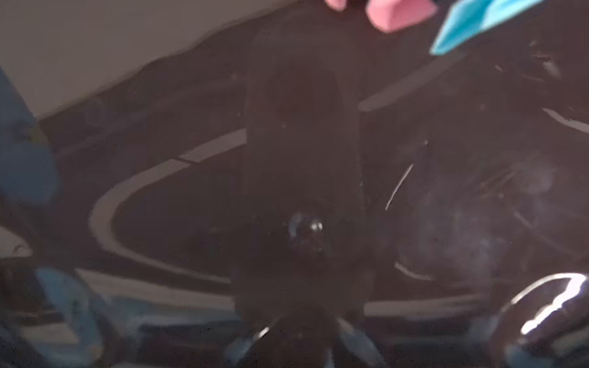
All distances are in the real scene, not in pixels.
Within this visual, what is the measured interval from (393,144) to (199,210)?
0.127 ft

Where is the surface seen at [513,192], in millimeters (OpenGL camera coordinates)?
(42, -2, -84)

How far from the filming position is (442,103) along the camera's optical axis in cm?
7.9

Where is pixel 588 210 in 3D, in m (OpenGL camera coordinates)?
(0.059, -0.005, -0.087)

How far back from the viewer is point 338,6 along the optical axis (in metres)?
0.071

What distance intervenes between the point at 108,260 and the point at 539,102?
89 millimetres

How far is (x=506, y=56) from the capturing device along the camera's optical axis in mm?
78

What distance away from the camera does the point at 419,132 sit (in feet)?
0.262

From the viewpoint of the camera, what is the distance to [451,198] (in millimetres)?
83

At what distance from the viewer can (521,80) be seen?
79 millimetres

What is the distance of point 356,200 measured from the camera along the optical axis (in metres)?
0.082

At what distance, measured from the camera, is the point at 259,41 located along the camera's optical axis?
77 mm
